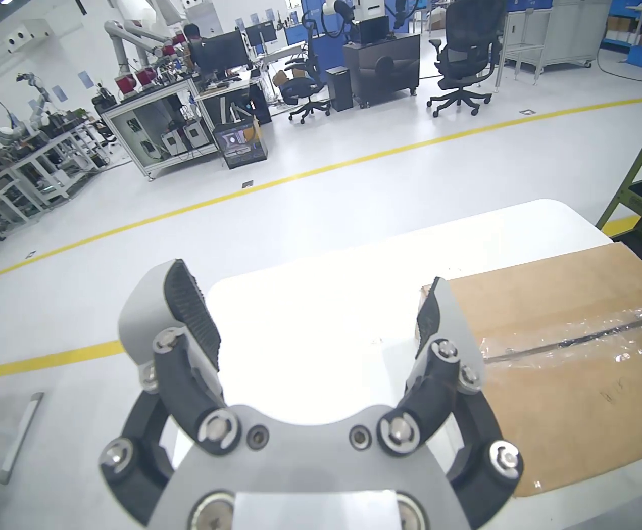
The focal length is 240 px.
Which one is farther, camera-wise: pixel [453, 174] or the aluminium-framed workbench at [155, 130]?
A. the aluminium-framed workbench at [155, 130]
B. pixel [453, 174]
A
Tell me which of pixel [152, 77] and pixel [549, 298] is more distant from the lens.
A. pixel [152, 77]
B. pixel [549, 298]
A
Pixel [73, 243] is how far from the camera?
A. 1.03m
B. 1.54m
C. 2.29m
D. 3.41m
C
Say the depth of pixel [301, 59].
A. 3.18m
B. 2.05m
A
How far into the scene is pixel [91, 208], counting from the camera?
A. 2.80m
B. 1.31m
A
